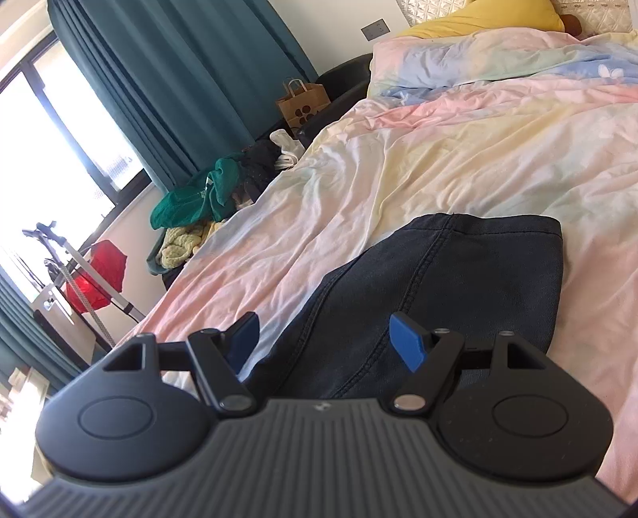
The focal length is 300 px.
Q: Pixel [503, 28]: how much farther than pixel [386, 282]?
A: 31.3 cm.
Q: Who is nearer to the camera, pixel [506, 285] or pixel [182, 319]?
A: Pixel [506, 285].
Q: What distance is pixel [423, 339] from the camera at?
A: 8.9 cm.
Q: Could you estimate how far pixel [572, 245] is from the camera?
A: 21.2 cm.
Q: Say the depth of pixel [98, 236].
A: 142.2 cm.
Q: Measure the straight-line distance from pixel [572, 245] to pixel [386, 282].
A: 19.3 cm.
